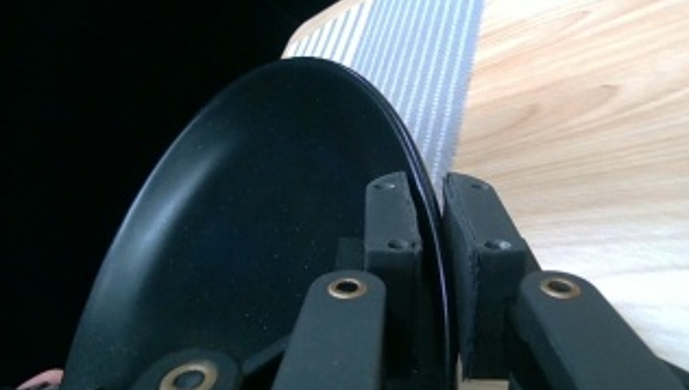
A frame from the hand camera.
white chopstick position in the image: No white chopstick in view.
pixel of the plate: (256,240)
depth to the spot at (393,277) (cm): 7.8
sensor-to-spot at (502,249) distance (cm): 7.5
